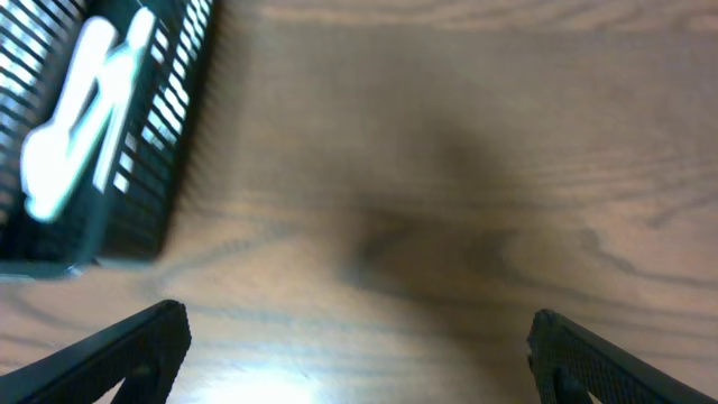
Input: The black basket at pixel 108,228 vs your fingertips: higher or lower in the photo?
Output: higher
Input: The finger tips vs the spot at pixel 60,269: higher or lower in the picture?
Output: lower
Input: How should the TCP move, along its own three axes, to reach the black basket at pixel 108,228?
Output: 13.6 centimetres to the left, 2.5 centimetres down and 10.0 centimetres forward
